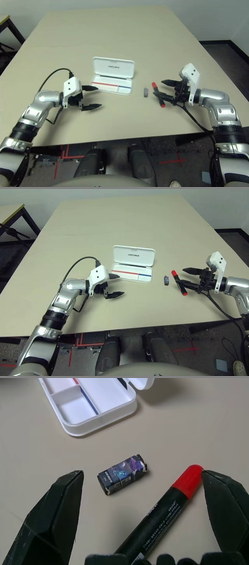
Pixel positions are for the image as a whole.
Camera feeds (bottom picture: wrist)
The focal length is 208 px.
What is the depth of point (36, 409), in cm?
22.8
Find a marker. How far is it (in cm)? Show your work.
Position in the image: (163, 511)
Endpoints: (154, 506), (172, 522)
Size in pixels = sqrt((172 - 154)^2 + (522 - 506)^2) = 24 px
Physical size ≈ 1.7 cm
Distance from the camera = focal length * physical size / size in pixels = 208 * 1.7 / 24 = 14.7 cm
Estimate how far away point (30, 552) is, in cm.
7.0
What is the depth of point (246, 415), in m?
0.212
